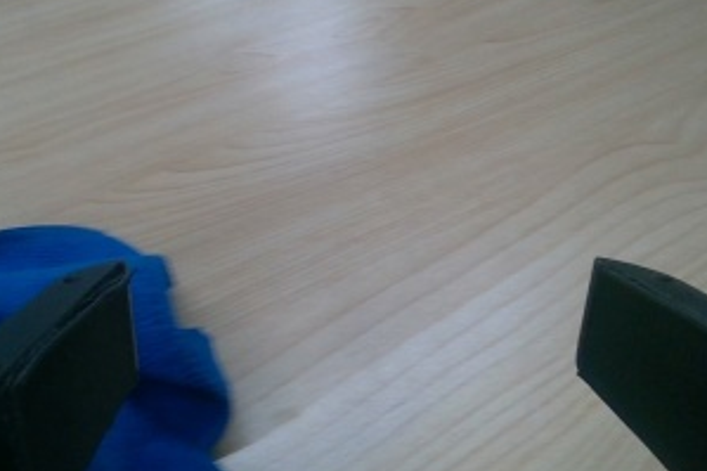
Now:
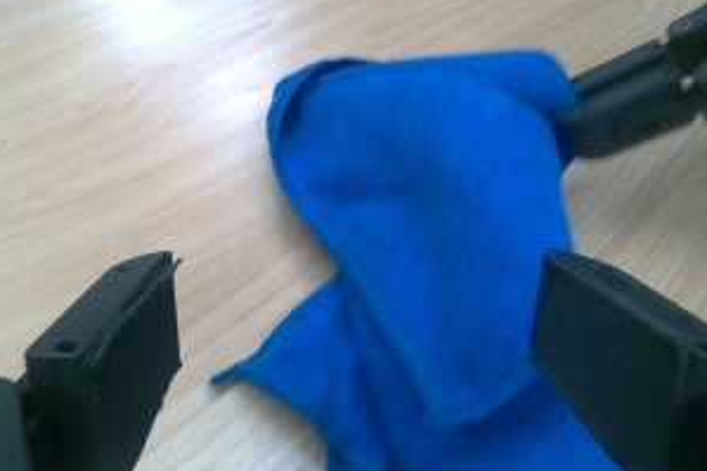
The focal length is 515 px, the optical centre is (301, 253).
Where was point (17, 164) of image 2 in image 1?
[289, 77]
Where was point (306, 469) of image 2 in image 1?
hidden
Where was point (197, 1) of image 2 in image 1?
out of view
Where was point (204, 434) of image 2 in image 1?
[512, 321]
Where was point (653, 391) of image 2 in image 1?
on the gripper
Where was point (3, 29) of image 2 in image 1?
out of view
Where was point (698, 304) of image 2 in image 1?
out of view
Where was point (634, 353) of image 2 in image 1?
on the gripper
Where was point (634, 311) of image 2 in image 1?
on the gripper
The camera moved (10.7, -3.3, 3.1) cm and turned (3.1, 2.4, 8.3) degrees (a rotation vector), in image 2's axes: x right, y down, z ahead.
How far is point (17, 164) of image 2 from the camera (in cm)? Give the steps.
Match in image 1: (289, 77)
Lens distortion: small
Without the rotation = (289, 77) rotated by (-3.1, -2.4, -8.3) degrees = (245, 112)
Parallax in x = 245 - 17 = 228 px
Pixels from centre = 245 - 301 = -56 px
Depth = (focal length · move right - pixels from centre · move ahead) / parallax = (515 · 10.7 - (-56) · 3.1) / 228 = (5510.5 - (-173.6)) / 228 = 5684.1 / 228 = 24.9 cm
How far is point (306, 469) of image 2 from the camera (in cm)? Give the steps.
Match in image 1: hidden, so can't triangulate
Depth ≈ 15.8 cm
